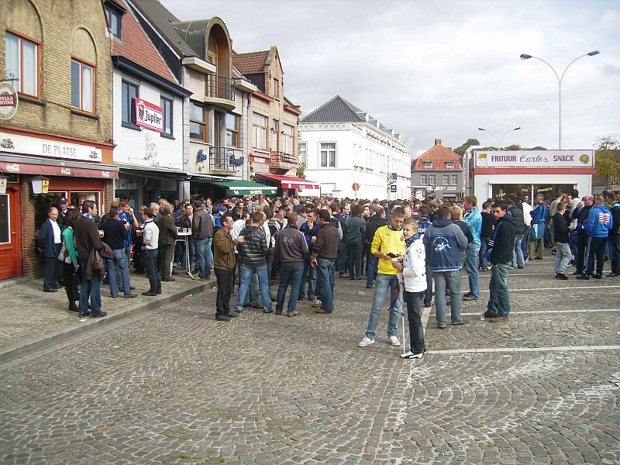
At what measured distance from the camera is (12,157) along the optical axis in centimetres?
1153

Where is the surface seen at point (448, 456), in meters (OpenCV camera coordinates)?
(1.10, 1.78, 4.30)

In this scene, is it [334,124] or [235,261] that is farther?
[334,124]

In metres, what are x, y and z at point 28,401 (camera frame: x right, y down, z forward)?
(-2.94, 1.77, 5.63)

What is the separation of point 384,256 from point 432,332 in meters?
1.58

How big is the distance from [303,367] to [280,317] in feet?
10.3

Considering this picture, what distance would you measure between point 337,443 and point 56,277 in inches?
376

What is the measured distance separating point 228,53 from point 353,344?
21259 millimetres

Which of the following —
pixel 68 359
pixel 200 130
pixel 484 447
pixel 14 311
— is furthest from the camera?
pixel 200 130

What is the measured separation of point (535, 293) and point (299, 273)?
5.03 metres

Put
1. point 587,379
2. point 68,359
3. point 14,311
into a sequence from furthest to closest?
1. point 14,311
2. point 68,359
3. point 587,379

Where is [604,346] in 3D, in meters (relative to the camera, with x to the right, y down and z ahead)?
(3.85, 1.49, 7.05)

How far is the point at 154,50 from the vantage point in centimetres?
2078

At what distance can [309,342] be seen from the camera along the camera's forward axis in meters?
7.96

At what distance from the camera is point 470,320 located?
29.5ft

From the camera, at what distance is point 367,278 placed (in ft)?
42.4

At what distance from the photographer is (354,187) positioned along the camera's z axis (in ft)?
109

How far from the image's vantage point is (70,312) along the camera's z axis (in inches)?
383

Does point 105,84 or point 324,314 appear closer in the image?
point 324,314

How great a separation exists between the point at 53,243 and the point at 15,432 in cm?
751

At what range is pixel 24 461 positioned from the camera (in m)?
4.28

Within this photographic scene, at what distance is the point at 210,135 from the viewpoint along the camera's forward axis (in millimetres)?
24516

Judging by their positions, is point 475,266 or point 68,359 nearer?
point 68,359
